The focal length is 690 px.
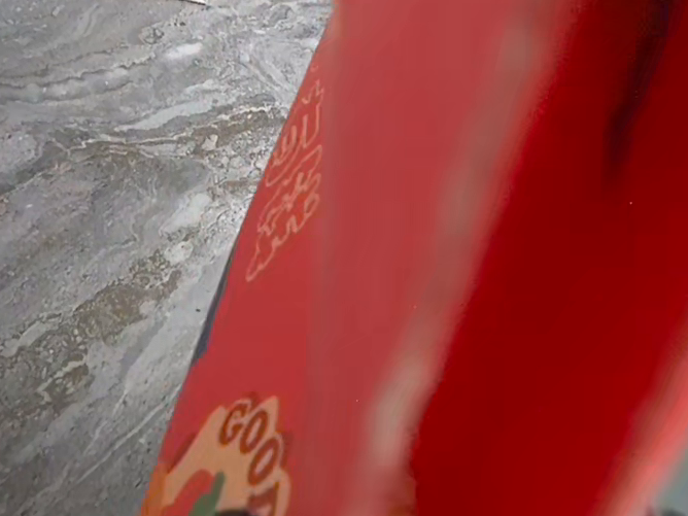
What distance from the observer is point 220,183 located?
45.7cm

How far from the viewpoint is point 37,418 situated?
34.2 cm

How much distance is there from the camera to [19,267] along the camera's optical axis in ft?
1.26

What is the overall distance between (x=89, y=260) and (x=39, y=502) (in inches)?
4.74

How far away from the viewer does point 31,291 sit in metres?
0.38

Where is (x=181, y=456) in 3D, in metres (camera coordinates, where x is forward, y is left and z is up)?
(0.140, 0.028, -0.033)

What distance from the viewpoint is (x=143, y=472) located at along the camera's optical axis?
0.34 m

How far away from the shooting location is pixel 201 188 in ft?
1.48

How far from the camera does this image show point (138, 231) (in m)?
0.42

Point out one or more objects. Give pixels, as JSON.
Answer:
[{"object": "red paper bag", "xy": [552, 111]}]

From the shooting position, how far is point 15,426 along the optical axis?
33.9 centimetres

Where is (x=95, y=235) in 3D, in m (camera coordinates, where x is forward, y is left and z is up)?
(0.410, 0.132, 0.015)
